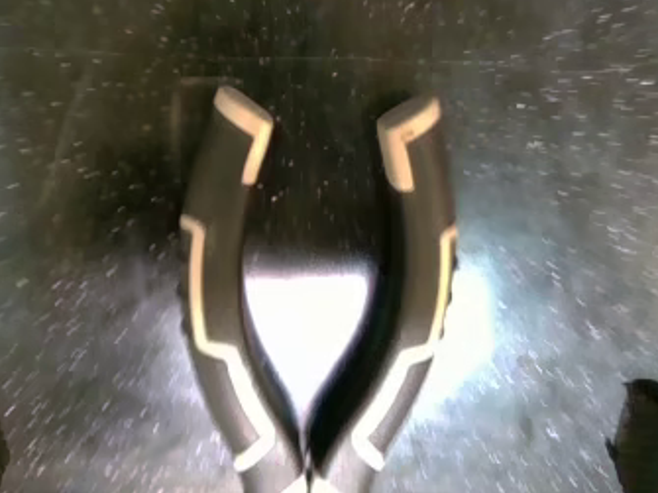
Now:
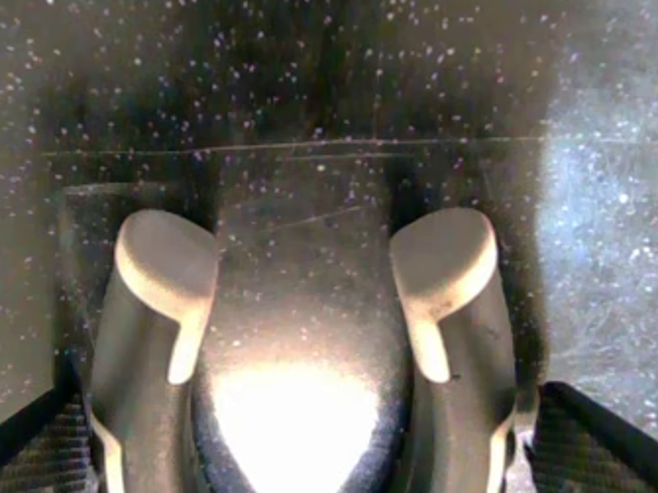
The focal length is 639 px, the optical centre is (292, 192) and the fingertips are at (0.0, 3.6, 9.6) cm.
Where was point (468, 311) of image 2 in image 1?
[420, 143]
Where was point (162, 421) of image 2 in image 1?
[236, 209]
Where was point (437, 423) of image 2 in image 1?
[405, 221]
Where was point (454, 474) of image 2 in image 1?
[419, 250]
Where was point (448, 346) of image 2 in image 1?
[411, 163]
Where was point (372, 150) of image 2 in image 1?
[366, 64]
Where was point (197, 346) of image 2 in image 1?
[261, 159]
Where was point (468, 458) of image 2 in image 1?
[426, 240]
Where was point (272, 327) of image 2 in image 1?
[297, 187]
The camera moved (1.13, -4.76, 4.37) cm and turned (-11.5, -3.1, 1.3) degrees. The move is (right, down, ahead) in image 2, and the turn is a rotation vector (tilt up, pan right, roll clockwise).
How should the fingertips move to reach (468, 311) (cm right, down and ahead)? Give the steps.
In image 1: (420, 143)
Lens distortion: small
Without the rotation = (420, 143) rotated by (11.5, 3.1, -1.3) degrees = (459, 5)
Disparity in y = 5 - 311 = -306 px
Pixels from centre = 5 - 192 = -187 px
Depth = (focal length · move down - pixels from centre · move ahead) / disparity = (639 · (-4.76) - (-187) · 4.37) / (-306) = (-3041.64 - (-817.19)) / (-306) = -2224.45 / (-306) = 7.3 cm
Right of the camera = (x - centre x) · depth / focal length = (468 - 292) · 7.3 / 639 = 2.0 cm
Down from the camera = (y - centre y) · depth / focal length = (311 - 192) · 7.3 / 639 = 1.4 cm
From the fingertips = (right, down, depth) - fingertips = (2.0, 1.4, 7.3) - (0.0, 3.6, 9.6) = (2.0, -2.2, -2.3) cm
Would the fingertips close on that exact spot? no
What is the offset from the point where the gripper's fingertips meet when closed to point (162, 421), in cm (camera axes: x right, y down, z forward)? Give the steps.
In image 1: (236, 209)
Lens distortion: small
Without the rotation = (236, 209) rotated by (11.5, 3.1, -1.3) degrees = (269, 81)
Disparity in y = 81 - 421 = -340 px
Pixels from centre = 81 - 192 = -111 px
Depth = (focal length · move down - pixels from centre · move ahead) / disparity = (639 · (-4.76) - (-111) · 4.37) / (-340) = (-3041.64 - (-485.07)) / (-340) = -2556.57 / (-340) = 7.5 cm
Right of the camera = (x - centre x) · depth / focal length = (162 - 292) · 7.5 / 639 = -1.5 cm
Down from the camera = (y - centre y) · depth / focal length = (421 - 192) · 7.5 / 639 = 2.7 cm
From the fingertips = (right, down, depth) - fingertips = (-1.5, 2.7, 7.5) - (0.0, 3.6, 9.6) = (-1.5, -0.9, -2.1) cm
Would the fingertips close on that exact spot? maybe
